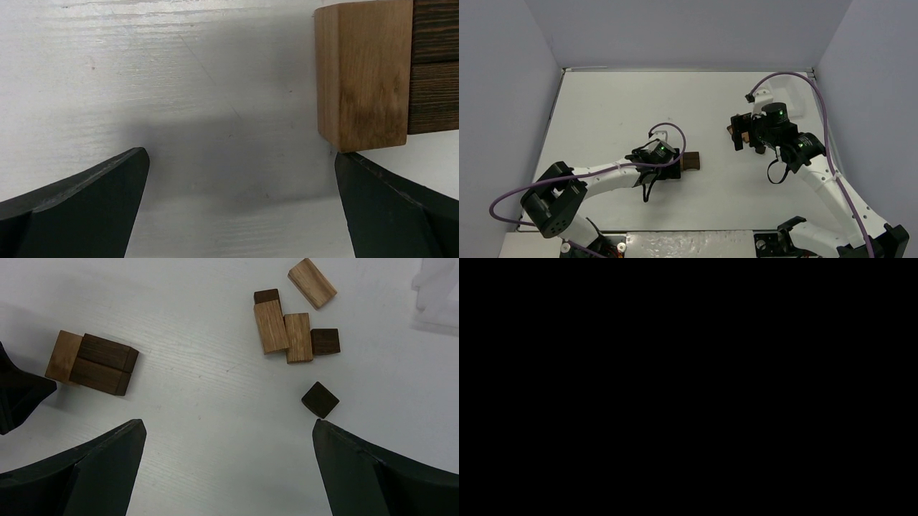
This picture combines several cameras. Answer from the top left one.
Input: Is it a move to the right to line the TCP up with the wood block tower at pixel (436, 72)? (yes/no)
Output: yes
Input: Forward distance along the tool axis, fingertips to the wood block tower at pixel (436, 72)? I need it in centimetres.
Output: 1.3
